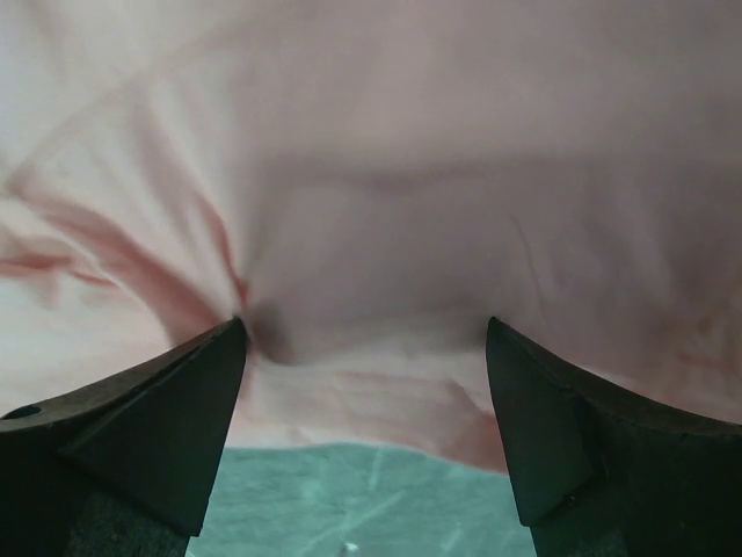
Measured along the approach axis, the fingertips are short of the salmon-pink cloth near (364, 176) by 23 mm.
